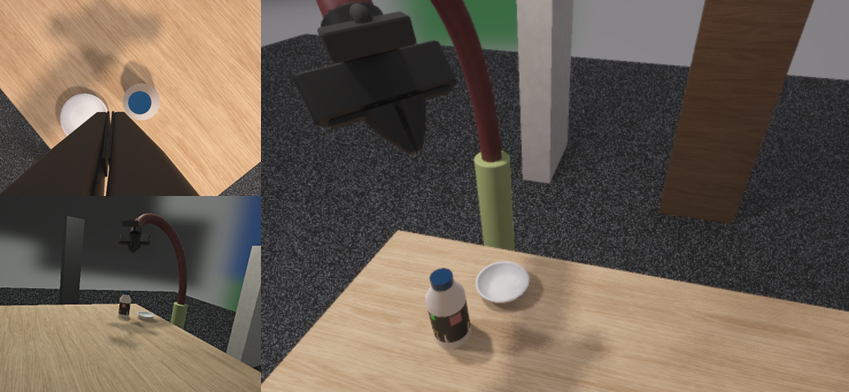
1. Figure out whether the bottle seen at (x=141, y=101) or the surface at (x=100, y=3) is nearer the camera.
bottle seen at (x=141, y=101)
2. Distance of the bowl seen at (x=79, y=111) from the lens, in mm? A rough figure will do. Just the number.
421
3. Which one is more distant from the lens: the surface at (x=16, y=119) or the surface at (x=146, y=42)?
surface at (x=16, y=119)
4. How far are the surface at (x=50, y=19) and the bottle seen at (x=141, y=101) from each other, in mm? A rough figure will do. Just the number.
264
5. Give me the range from the camera to the surface at (x=156, y=53). I need it in mm. A rough figure will do. Just the number.
409
6. How far back from the lens is the surface at (x=17, y=175), in mm? A rough figure will do. Just the number.
1308
